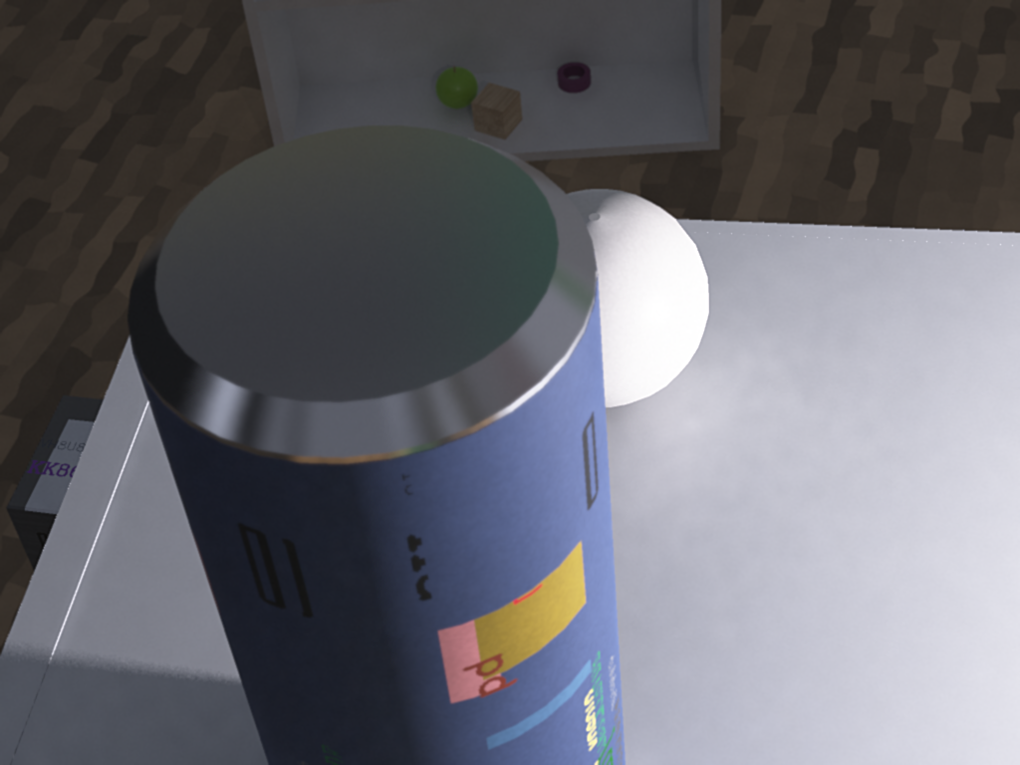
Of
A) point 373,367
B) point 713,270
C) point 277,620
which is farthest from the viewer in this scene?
point 713,270

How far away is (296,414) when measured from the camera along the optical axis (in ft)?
0.605

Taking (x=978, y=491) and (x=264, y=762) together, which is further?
(x=978, y=491)

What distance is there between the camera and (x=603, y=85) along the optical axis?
2.612 metres

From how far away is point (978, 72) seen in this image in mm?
2590

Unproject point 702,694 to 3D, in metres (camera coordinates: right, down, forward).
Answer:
(0.034, 0.055, 0.313)

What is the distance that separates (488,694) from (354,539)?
36 millimetres

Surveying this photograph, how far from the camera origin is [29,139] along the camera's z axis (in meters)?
2.653

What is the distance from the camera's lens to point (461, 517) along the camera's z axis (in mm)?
194

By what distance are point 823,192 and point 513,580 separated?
7.509ft

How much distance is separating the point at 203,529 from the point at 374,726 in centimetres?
3.4

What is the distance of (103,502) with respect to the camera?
0.354m

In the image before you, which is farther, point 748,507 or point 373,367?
point 748,507

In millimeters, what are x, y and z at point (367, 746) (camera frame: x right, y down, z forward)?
(-18, 46, 225)

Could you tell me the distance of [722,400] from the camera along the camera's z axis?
14.18 inches

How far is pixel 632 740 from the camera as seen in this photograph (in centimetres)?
30.8

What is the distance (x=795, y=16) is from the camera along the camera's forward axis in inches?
106.93

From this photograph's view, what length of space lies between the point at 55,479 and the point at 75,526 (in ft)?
0.863

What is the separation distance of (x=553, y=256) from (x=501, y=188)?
1.3 centimetres

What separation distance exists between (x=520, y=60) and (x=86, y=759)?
2386mm

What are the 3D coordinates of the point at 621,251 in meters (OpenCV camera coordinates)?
(0.021, -0.024, 0.333)

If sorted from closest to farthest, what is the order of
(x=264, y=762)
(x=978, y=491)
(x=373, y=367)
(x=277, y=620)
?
(x=373, y=367) < (x=277, y=620) < (x=264, y=762) < (x=978, y=491)

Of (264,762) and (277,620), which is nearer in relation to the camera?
(277,620)
